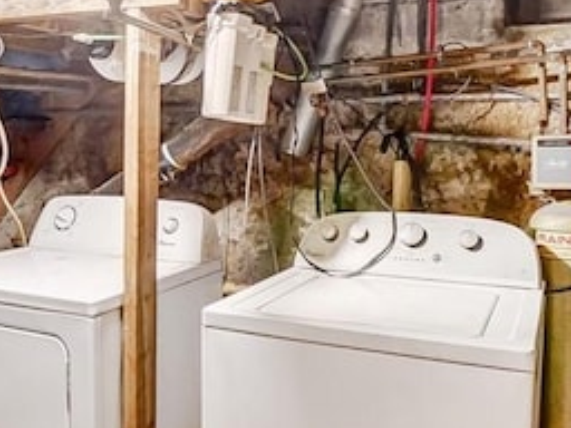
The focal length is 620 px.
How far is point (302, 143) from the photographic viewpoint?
98.3 inches

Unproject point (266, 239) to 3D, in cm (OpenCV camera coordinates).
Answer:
(-9, 11, 281)

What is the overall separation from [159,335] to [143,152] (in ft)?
2.04

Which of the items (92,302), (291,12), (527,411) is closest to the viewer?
(527,411)

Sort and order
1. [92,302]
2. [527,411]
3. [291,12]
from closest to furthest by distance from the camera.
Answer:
[527,411] < [92,302] < [291,12]

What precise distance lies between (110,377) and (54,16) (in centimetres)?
112

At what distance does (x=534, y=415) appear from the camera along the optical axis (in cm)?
139

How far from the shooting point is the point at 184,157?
2.56 m

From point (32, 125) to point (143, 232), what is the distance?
1650mm

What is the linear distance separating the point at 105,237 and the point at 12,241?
3.39 feet

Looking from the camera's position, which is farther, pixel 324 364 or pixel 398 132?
pixel 398 132

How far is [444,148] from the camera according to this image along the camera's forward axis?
8.26 feet

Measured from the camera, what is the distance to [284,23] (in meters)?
2.32

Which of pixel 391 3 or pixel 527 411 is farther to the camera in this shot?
pixel 391 3

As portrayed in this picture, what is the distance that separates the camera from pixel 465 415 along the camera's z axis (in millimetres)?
1371

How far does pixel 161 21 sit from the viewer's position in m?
1.90

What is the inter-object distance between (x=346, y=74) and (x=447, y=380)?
1515 millimetres

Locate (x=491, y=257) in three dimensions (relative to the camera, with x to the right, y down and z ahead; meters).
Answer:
(0.63, 0.13, 1.93)

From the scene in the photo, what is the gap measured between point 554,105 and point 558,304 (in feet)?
2.49

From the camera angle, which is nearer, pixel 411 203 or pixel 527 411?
pixel 527 411

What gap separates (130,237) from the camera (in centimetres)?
183

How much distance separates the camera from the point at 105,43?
95.1 inches

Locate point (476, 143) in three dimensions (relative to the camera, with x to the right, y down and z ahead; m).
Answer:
(0.76, -0.29, 2.46)
